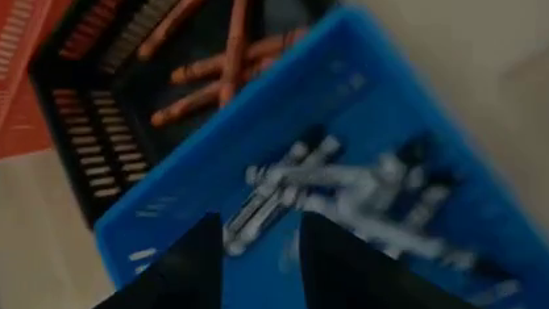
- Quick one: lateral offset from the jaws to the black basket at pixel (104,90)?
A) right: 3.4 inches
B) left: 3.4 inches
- B) left: 3.4 inches
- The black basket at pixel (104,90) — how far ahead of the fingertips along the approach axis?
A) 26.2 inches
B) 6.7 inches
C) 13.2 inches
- B) 6.7 inches
